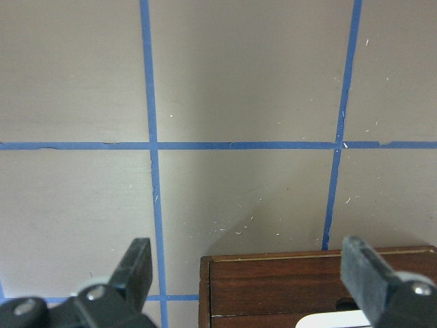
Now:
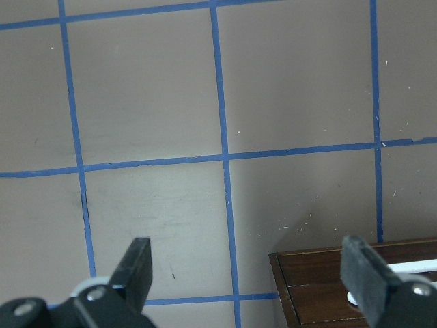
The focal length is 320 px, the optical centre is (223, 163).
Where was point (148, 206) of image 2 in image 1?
[56, 198]
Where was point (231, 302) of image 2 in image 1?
[158, 302]
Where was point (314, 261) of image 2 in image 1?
[248, 274]
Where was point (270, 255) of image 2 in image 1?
[202, 259]
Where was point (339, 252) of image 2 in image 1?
[278, 261]
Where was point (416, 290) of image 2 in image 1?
on the gripper
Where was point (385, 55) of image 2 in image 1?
[366, 33]
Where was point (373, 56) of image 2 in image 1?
[351, 33]
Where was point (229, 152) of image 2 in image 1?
[159, 140]
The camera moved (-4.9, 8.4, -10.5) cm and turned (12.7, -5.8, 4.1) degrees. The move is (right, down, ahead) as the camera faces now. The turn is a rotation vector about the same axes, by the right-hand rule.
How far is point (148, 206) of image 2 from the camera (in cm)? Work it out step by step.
In image 1: (56, 198)
Lens distortion: small
With the camera's turn undone = (56, 198) rotated by (-12.7, 5.8, -4.1) degrees = (93, 280)
Disparity in y = 280 - 206 = 74 px
Pixels from centre = 280 - 163 = 117 px
Depth = (focal length · move down - pixels from centre · move ahead) / disparity = (320 · 8.4 - 117 · (-10.5)) / 74 = (2688 - (-1228.5)) / 74 = 3916.5 / 74 = 52.9 cm
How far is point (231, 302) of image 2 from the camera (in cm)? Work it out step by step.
In image 1: (158, 302)
Lens distortion: small
With the camera's turn undone = (158, 302) rotated by (-12.7, 5.8, -4.1) degrees = (199, 398)
Disparity in y = 398 - 302 = 96 px
Pixels from centre = 398 - 163 = 235 px
Depth = (focal length · move down - pixels from centre · move ahead) / disparity = (320 · 8.4 - 235 · (-10.5)) / 96 = (2688 - (-2467.5)) / 96 = 5155.5 / 96 = 53.7 cm
